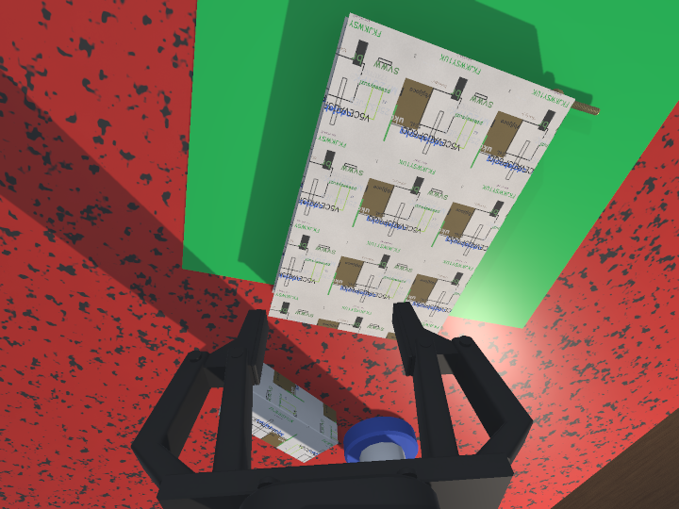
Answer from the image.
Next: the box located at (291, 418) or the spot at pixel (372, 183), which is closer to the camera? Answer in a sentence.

The spot at pixel (372, 183) sits closer.

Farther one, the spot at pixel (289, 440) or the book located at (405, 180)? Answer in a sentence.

I think the spot at pixel (289, 440).

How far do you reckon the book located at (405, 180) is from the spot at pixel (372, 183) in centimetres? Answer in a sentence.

That's roughly 2.2cm.

